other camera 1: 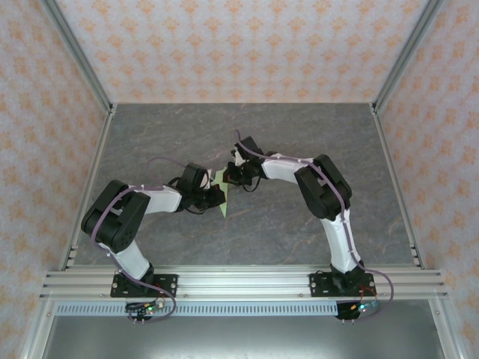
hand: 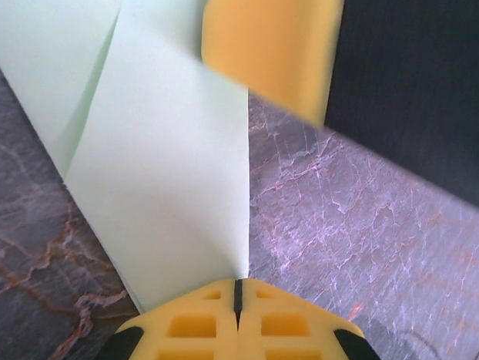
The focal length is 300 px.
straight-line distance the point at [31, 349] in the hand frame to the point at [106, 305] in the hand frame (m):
0.016
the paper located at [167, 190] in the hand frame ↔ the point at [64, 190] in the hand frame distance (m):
0.023
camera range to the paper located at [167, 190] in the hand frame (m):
0.075
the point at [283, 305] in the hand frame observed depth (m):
0.073
